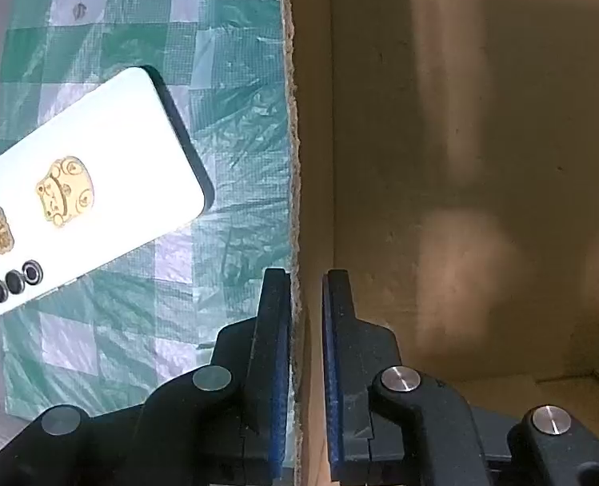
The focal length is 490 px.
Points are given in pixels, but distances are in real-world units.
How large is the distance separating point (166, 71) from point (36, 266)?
0.12m

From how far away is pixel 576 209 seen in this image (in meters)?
0.19

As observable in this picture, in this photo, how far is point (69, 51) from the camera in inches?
8.19

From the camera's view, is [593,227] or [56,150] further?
[56,150]

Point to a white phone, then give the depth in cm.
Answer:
(71,193), 21.4 cm

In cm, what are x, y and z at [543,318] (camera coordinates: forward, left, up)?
(20.0, -10.8, -3.8)

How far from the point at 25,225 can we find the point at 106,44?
0.10 metres

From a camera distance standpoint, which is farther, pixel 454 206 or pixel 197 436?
pixel 454 206

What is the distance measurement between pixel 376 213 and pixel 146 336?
0.400ft

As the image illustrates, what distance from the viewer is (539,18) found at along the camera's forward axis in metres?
0.18

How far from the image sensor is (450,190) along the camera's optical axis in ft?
0.64

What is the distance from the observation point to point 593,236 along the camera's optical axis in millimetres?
192

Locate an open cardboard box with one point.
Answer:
(307, 17)

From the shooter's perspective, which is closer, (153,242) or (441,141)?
(441,141)

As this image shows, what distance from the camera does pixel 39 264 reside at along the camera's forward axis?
222 millimetres

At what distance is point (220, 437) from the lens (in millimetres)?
75

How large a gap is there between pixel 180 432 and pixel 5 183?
0.675 ft

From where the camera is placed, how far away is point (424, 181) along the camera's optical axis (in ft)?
0.65

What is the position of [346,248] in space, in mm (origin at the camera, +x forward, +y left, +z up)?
(203, -19, -2)
